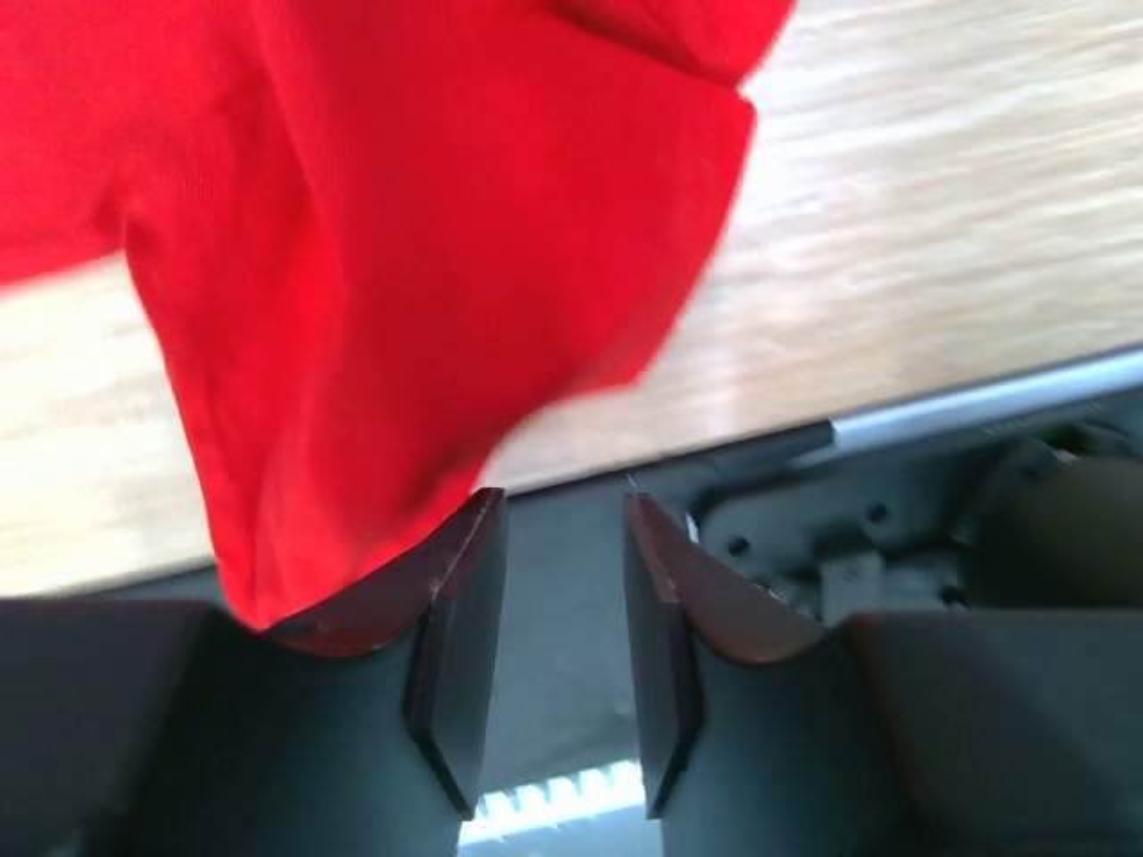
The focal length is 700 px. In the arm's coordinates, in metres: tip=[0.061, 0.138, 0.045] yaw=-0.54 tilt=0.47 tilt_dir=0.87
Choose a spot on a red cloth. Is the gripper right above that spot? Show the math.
Red cloth: at (406, 222)
Spot straight below the gripper: (551, 437)
Gap right in the image ≈ -0.033 m
Gap up in the image ≈ 0.056 m
Image right, in the arm's axes = (cos(yaw), sin(yaw)) = (cos(-0.54), sin(-0.54)) = (0.858, -0.514)
Image up, in the arm's axes = (-sin(yaw), cos(yaw)) = (0.514, 0.858)
Move = gap right × image right + gap up × image up = -0.033 × (0.858, -0.514) + 0.056 × (0.514, 0.858) = (0.000, 0.065) m
Goal = tip + move = (0.061, 0.138) + (0.000, 0.065) = (0.061, 0.203) m
Length of the move = √(0.000² + 0.065²) = 0.065 m
Lined up (within 0.02 m)? 0.065 ≥ 0.02, so no
